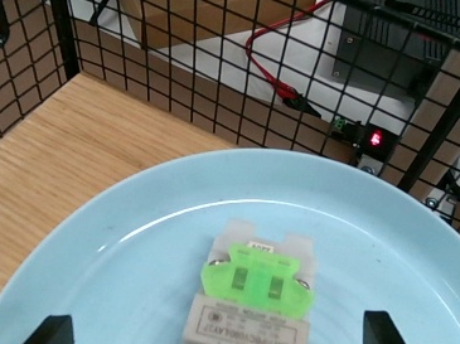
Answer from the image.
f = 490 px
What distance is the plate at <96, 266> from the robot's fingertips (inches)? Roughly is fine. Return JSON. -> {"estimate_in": 2}
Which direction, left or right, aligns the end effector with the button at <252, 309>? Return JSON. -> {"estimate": "right"}
